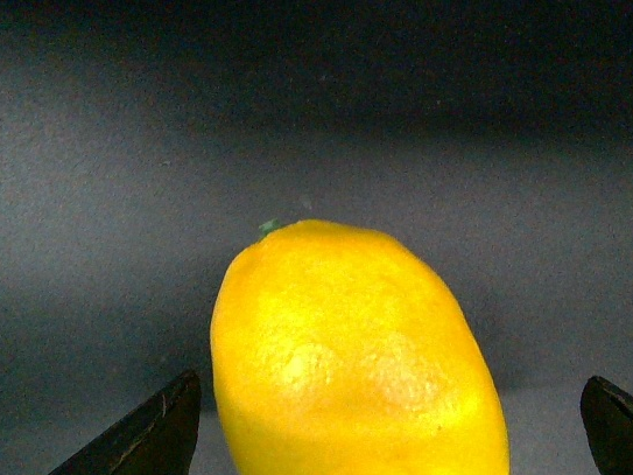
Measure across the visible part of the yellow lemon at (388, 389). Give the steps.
Real size ≈ 5.1 cm
Endpoints: (215, 389), (494, 389)
Size in the image = 494 − 215 = 279 px
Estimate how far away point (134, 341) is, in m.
0.12
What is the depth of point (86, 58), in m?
0.12
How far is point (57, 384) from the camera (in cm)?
12.2
